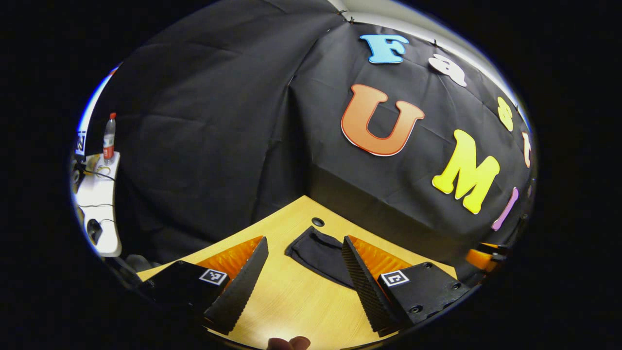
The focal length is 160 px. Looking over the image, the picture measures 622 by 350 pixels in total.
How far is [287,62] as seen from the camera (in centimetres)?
47.8

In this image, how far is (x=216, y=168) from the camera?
547mm

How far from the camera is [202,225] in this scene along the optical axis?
23.78 inches

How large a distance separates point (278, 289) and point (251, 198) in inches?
21.67

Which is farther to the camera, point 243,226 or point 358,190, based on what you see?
point 243,226

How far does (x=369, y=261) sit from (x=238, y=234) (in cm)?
36.6

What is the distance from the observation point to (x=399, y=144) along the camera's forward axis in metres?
0.49

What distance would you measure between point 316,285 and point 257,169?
0.57 meters

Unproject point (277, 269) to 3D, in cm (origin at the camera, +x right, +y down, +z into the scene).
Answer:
(-7.9, 24.7, 30.2)

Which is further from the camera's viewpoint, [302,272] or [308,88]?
[308,88]

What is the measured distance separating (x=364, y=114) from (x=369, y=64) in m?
0.30

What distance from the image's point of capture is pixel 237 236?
1.141 ft

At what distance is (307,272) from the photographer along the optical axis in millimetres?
323

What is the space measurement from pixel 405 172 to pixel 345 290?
482mm

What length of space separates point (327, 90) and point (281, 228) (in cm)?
60.8

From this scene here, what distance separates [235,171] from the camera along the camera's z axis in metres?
0.61

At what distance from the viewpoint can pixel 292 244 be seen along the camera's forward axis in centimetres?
39.0

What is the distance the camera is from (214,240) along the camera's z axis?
681mm

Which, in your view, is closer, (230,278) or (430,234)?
(230,278)

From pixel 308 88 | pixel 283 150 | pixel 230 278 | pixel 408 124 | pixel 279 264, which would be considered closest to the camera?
pixel 230 278

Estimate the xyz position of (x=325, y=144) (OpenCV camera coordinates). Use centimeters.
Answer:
(5.8, -14.4, 59.7)

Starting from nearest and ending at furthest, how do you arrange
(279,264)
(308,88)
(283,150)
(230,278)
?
(230,278), (279,264), (308,88), (283,150)

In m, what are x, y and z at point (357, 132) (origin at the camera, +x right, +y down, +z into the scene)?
(0.176, -0.188, 0.545)
